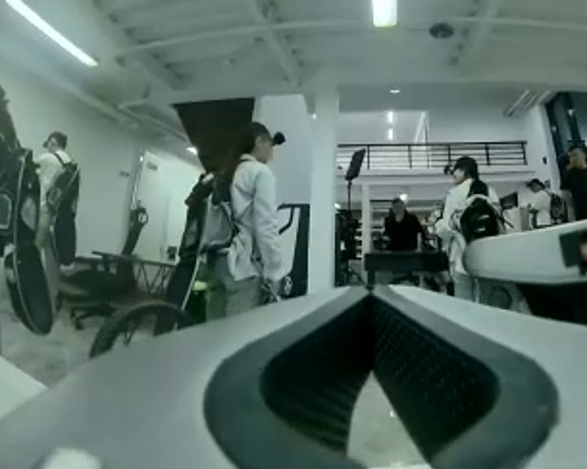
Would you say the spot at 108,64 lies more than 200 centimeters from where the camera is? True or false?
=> True.
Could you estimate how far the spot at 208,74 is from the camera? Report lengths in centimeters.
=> 320.3 centimeters.
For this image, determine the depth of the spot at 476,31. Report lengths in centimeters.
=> 171.1 centimeters.
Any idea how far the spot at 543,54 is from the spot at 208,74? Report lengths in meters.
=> 3.936 meters.
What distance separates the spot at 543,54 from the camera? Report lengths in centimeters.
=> 188.6 centimeters.
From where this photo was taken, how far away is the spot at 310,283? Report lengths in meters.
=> 2.772 meters.
